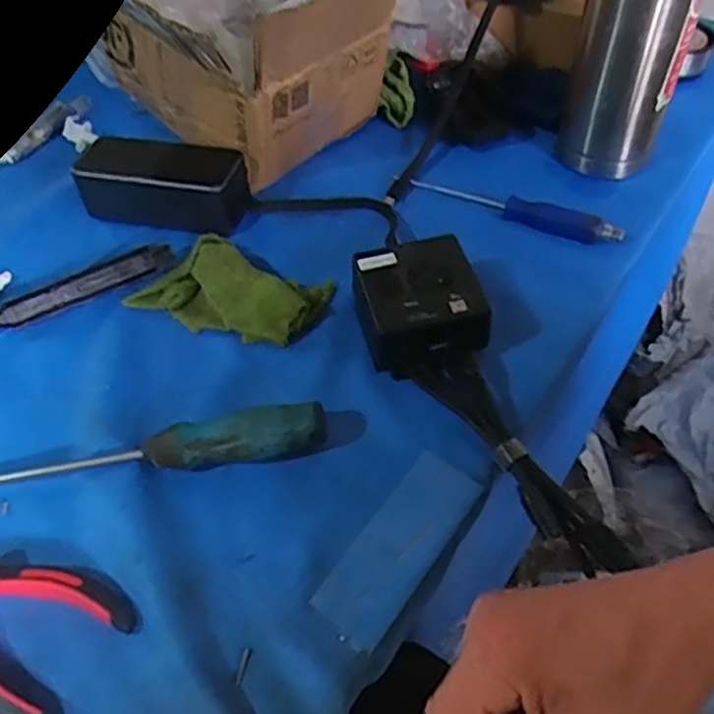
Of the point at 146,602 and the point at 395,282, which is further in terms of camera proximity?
the point at 395,282

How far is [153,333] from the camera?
1.566ft

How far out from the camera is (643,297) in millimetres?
866

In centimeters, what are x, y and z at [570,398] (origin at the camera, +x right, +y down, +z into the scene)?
(30.7, 6.0, 98.8)

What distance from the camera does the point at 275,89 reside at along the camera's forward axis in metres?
0.512

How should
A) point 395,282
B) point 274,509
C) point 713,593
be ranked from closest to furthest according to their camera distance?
point 713,593, point 274,509, point 395,282

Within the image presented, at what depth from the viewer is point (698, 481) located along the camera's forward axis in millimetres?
924

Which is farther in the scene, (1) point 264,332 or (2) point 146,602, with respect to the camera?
(1) point 264,332

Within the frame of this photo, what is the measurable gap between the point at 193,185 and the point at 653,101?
0.355 m

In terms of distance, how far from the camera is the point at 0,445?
43.1cm

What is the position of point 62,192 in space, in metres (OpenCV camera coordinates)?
(-0.256, -0.143, 0.598)

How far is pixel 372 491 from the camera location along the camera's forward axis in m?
0.399

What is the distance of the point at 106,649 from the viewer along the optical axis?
0.350 metres

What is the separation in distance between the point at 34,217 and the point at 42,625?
356mm

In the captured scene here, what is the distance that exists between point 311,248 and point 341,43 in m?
0.160

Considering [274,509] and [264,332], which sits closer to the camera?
[274,509]

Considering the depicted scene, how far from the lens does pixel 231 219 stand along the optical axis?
0.538 m

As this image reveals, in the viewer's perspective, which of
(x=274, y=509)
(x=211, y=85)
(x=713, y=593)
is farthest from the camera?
(x=211, y=85)

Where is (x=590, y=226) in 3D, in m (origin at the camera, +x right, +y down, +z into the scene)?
(0.175, -0.098, 0.516)

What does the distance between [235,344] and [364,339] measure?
0.088 meters

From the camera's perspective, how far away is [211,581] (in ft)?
1.201

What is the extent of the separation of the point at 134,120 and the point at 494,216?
0.347 metres

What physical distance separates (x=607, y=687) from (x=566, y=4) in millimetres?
583
